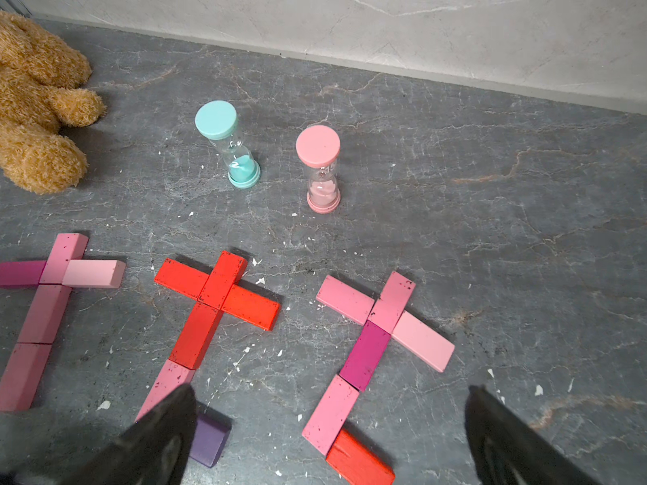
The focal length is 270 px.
Operator: Which of these is closer to the viewer: point (329, 37) or the purple block located at (208, 437)?
Robot: The purple block located at (208, 437).
Operator: So how far away from us is point (84, 134) in this picture in centimeters?
Robot: 42.9 cm.
Operator: What's the front-to-back distance from point (626, 306) to point (548, 28), relative to the camera in centimeters?
Robot: 6.9 cm.
Operator: What depth would a depth sensor at the camera report for point (456, 207) in centimeters?
Robot: 34.2 cm.
Operator: Say the depth of point (420, 279). Answer in centimeters.
Robot: 31.3 cm.
